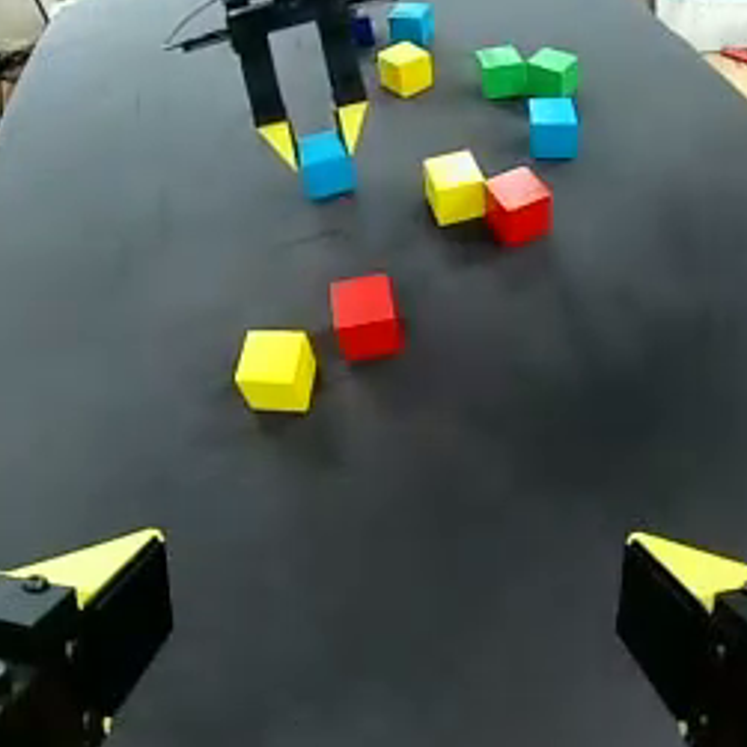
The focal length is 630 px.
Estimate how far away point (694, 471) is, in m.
0.266
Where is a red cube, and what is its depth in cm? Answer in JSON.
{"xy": [367, 316], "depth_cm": 31.2}
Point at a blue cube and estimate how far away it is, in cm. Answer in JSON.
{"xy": [552, 114], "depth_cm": 39.2}
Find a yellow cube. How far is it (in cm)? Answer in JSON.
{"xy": [281, 361], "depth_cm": 30.2}
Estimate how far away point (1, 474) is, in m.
0.311
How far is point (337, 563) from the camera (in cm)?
26.6
